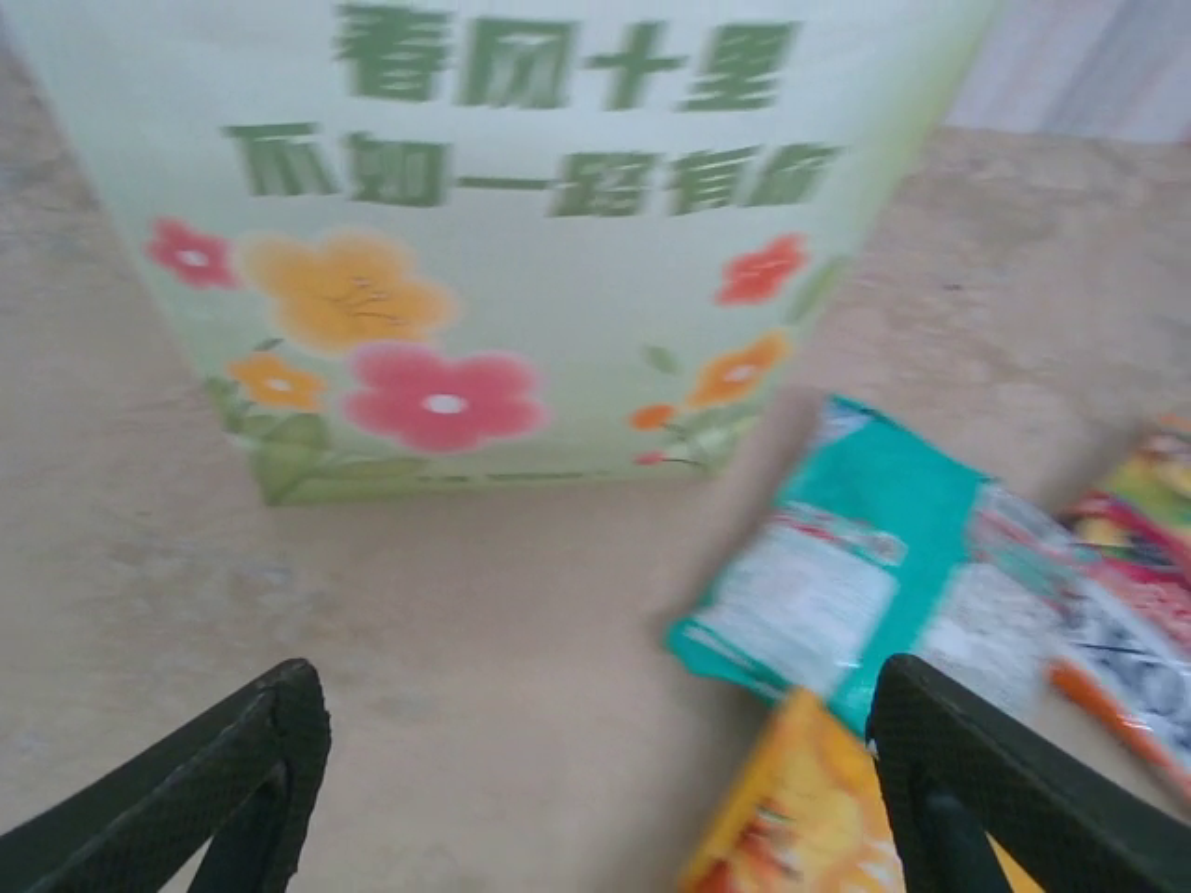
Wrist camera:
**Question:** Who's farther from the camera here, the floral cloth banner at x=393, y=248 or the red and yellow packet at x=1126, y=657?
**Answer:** the red and yellow packet

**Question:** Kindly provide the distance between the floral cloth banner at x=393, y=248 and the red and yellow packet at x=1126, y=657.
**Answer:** approximately 32.5 cm

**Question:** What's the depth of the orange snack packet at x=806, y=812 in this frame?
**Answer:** approximately 23.6 cm

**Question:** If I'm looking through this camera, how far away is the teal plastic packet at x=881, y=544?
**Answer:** approximately 29.5 cm

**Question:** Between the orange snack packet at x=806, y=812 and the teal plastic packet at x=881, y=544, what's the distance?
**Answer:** approximately 11.0 cm

